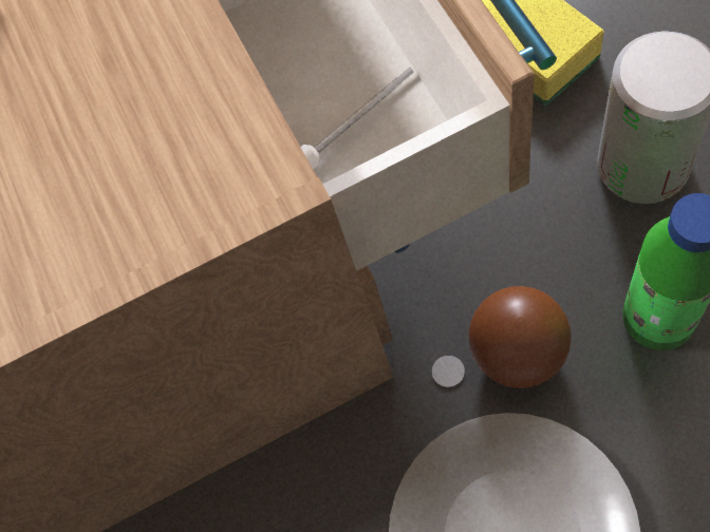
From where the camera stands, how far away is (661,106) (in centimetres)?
60.3

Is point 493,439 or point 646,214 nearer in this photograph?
point 493,439

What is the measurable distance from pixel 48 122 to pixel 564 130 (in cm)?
40.6

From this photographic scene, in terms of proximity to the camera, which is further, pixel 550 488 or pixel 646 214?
pixel 646 214

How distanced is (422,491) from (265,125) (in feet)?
0.948

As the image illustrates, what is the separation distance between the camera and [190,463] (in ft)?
2.107

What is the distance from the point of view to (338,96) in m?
0.611

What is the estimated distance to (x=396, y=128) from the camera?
596mm

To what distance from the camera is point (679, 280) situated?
565mm

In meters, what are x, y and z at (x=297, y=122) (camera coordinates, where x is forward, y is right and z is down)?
(0.607, -0.035, -0.088)

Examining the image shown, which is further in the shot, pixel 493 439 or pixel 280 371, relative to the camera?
pixel 493 439

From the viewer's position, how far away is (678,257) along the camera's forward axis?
0.554m

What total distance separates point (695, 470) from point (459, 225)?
234 mm

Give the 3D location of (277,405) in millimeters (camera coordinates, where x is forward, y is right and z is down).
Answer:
(627, -49, 88)

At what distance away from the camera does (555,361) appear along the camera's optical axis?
62.7 cm

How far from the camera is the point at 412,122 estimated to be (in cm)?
59.6

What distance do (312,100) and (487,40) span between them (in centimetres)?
16.1

